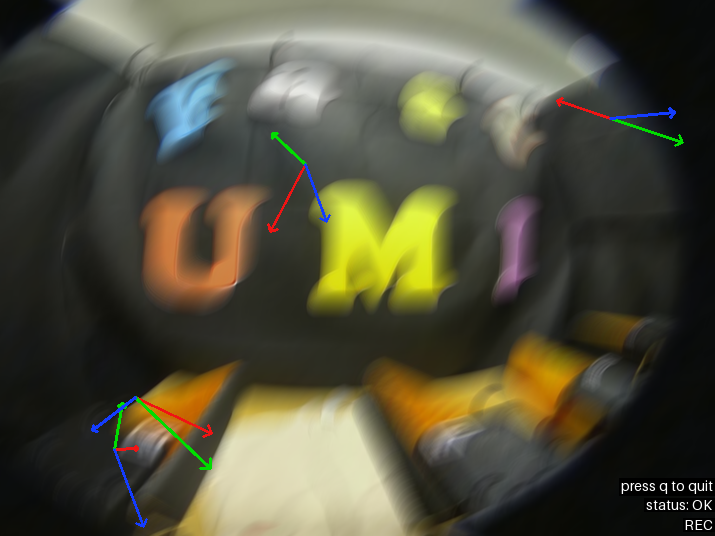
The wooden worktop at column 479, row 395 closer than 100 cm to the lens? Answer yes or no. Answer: Yes
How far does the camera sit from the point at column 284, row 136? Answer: 60.1 cm
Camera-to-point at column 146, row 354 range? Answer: 51.1 cm
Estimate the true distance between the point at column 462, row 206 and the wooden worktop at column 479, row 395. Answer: 62.1 cm
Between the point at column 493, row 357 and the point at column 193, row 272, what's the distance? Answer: 93.2 cm
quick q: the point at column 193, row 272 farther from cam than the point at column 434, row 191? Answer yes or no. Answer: No
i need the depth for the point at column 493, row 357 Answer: 74.0 cm
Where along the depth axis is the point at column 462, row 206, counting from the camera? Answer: 69.1 cm
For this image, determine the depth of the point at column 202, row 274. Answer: 54.4 cm
